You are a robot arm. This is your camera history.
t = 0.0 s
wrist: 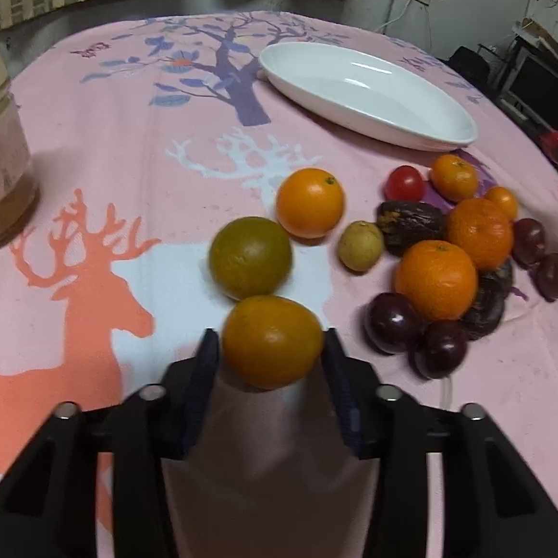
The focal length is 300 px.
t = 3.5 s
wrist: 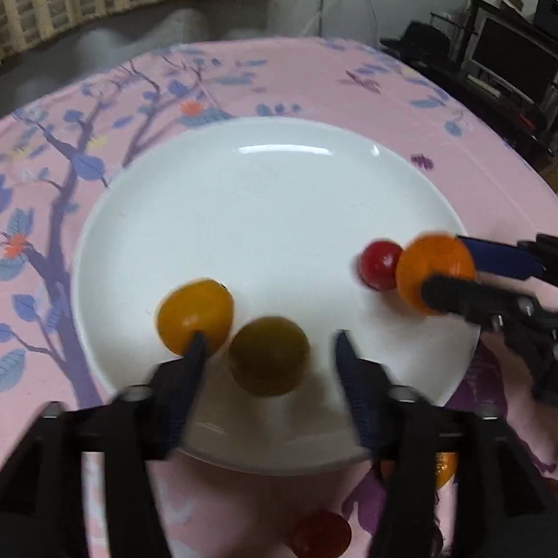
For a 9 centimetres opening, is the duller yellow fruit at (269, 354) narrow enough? Yes
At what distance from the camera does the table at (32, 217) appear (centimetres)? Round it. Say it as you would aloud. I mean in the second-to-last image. Fifteen centimetres
